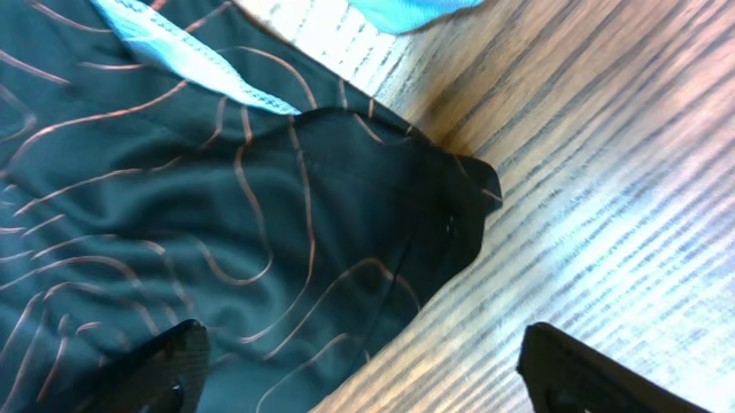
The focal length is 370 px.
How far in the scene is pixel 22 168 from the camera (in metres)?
0.14

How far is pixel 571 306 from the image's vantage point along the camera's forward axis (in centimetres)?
12.6

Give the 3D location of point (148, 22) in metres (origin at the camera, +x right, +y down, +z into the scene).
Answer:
(-0.067, -0.057, 0.115)

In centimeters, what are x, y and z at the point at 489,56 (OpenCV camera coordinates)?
(3.6, -4.2, 10.5)

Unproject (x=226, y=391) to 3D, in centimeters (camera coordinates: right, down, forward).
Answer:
(-5.9, 8.1, 16.0)

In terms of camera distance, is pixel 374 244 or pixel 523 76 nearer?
pixel 523 76

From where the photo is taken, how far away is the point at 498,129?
111mm

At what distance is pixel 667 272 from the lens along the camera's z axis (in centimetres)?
11.6

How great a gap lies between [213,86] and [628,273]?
0.15m

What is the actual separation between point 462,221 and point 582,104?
0.05m

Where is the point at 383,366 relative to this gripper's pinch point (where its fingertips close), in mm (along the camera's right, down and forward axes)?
(8, 30, 54)

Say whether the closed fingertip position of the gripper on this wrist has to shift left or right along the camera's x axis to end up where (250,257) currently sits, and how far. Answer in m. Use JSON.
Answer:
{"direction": "left", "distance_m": 0.042}

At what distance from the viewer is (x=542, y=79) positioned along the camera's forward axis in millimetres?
105

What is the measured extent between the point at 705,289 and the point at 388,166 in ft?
0.35

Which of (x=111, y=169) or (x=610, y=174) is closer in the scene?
(x=610, y=174)

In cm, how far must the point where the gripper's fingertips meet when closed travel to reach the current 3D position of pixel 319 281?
4.5

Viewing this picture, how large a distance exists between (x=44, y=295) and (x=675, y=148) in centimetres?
24.1

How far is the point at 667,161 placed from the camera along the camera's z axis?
0.11m

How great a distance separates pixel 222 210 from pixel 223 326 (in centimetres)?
5.1

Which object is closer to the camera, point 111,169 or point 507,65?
point 507,65

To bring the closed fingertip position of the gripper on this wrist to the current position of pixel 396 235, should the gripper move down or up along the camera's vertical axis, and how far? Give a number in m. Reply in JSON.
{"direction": "up", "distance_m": 0.024}

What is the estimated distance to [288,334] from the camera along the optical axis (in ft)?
0.48

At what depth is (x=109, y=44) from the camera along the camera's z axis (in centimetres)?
12.1

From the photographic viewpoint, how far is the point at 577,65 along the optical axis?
10.2 centimetres

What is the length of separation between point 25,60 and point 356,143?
116 millimetres
